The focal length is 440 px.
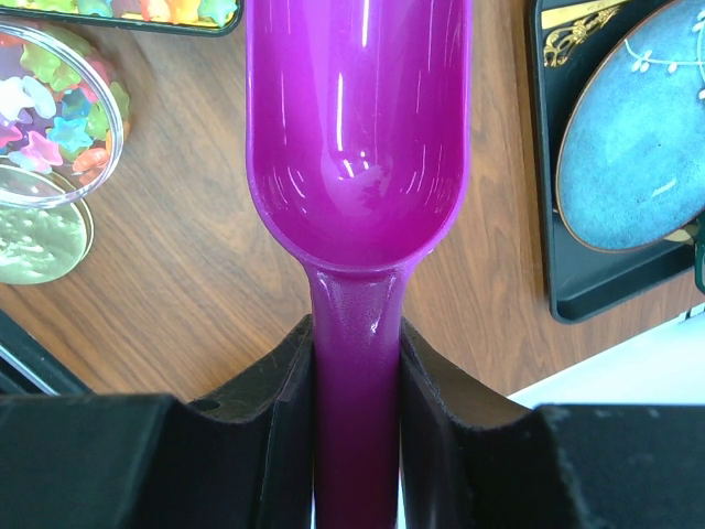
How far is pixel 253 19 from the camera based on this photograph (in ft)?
0.340

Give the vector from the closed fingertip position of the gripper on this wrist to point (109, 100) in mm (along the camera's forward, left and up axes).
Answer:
(62, 123, 102)

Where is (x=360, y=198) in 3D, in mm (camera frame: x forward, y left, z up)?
(122, 0, 20)

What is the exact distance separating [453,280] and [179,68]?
0.278 meters

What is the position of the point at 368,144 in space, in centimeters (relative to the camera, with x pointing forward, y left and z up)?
(12.1, -0.2, 3.5)

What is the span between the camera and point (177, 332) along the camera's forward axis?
1.153 ft

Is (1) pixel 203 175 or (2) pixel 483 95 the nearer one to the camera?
(1) pixel 203 175

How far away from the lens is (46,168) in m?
0.249

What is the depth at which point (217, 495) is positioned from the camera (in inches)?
1.96

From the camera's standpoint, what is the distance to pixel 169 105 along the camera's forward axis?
0.867 ft

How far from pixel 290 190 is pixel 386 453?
7.4cm

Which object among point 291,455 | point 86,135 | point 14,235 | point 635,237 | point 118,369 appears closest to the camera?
point 291,455

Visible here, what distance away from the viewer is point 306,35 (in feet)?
0.365

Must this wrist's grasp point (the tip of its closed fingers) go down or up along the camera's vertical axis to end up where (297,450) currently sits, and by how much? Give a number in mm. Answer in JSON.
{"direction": "down", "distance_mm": 18}

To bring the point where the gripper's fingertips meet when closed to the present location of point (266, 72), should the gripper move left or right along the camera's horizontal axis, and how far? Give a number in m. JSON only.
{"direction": "left", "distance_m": 0.023}

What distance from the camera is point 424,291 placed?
0.404 m

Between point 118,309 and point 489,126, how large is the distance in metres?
0.316

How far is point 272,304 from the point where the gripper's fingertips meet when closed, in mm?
227

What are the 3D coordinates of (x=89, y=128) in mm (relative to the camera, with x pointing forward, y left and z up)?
(245, 155, 82)

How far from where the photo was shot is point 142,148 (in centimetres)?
27.3

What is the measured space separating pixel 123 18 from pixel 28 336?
0.796 ft

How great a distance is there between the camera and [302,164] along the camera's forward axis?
0.119 metres

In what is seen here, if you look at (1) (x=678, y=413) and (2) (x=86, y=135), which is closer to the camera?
(1) (x=678, y=413)

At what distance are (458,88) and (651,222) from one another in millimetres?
394

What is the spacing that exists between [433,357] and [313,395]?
0.031 meters

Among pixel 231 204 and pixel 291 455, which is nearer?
pixel 291 455

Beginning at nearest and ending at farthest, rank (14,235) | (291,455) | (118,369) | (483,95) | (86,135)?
(291,455), (86,135), (14,235), (483,95), (118,369)
